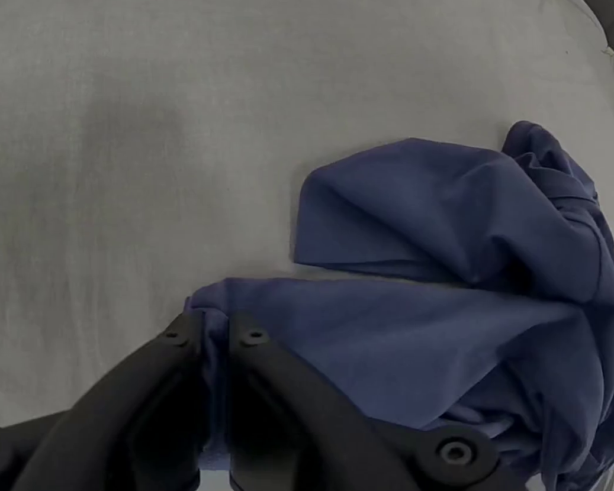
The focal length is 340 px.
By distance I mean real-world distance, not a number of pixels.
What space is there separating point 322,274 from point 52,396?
0.395ft

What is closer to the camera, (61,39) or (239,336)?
(239,336)

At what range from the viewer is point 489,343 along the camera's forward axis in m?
0.15

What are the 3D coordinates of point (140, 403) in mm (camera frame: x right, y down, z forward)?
(-33, 37, 64)

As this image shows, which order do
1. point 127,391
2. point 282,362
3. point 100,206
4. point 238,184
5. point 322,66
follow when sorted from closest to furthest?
point 127,391, point 282,362, point 100,206, point 238,184, point 322,66

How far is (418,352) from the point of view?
13.7 cm

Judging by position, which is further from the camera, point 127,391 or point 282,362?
point 282,362

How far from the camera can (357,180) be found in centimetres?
14.7

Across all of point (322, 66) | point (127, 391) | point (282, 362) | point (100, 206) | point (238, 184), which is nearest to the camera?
point (127, 391)

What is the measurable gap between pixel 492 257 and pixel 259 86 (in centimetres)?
14.3

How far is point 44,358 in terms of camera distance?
9.7 cm

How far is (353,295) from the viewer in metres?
0.14

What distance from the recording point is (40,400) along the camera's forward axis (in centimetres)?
9.4

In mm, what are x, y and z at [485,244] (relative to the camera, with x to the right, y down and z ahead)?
(85, 3, 149)

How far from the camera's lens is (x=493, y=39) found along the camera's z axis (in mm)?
277

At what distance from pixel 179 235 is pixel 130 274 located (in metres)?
0.03

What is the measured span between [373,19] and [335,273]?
0.18 m

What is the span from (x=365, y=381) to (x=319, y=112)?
0.421 feet

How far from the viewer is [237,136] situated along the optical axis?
0.474 feet

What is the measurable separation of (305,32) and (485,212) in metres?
0.14

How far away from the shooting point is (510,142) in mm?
216

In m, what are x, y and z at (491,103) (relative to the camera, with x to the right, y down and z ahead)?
(0.157, -0.102, 0.236)

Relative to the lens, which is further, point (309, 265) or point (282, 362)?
point (309, 265)
